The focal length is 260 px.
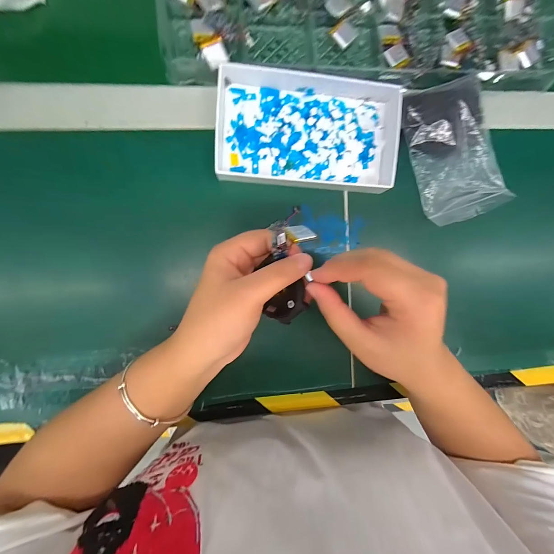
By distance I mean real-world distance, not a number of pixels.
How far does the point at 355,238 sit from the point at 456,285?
0.996 feet

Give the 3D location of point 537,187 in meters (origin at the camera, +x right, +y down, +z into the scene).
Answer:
(0.349, -0.120, 0.349)

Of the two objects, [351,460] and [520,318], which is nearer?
[351,460]

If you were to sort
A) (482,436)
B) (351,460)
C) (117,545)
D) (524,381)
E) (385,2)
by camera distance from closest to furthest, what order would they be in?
(117,545)
(351,460)
(482,436)
(385,2)
(524,381)

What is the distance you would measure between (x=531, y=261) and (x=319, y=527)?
1.389 feet

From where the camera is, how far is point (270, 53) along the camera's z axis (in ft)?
0.871

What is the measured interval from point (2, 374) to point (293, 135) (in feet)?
1.237

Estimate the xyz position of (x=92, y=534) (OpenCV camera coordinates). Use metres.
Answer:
(-0.107, 0.149, 0.150)

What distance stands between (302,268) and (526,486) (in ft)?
0.801

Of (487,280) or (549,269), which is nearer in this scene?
(549,269)

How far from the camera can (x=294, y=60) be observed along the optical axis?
0.268 m

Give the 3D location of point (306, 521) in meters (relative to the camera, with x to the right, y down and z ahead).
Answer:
(0.018, 0.153, 0.162)

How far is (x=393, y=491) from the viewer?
169mm

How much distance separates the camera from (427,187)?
278 mm

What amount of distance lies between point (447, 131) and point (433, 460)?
30.8 cm

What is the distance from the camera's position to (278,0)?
26.5cm

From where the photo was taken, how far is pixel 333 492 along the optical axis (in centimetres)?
17.4

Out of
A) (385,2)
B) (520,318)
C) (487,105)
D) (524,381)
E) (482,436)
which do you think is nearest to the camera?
(482,436)

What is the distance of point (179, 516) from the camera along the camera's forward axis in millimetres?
154

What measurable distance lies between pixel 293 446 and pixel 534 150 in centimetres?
46.9

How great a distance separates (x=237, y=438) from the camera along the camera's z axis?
0.729ft

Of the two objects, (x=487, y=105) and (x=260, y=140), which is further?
(x=487, y=105)

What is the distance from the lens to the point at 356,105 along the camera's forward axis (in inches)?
10.71
